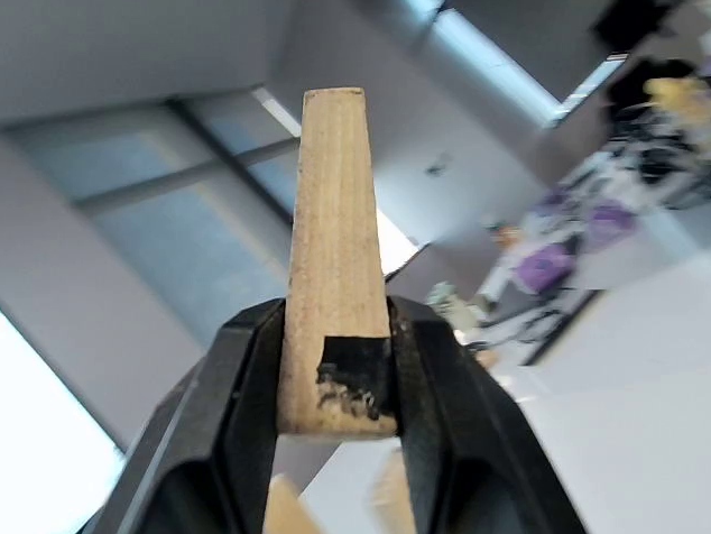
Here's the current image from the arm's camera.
(1) What's the distance to pixel (491, 390) from the camera position? Tell me briefly.
Solution: Around 61 millimeters.
(2) Depth reading at pixel (36, 479)? Tell me briefly.
Solution: Roughly 1131 millimeters from the viewpoint.
(3) Could you estimate how far pixel (301, 407) is from the camera? Tell me briefly.
Solution: Approximately 74 millimeters.
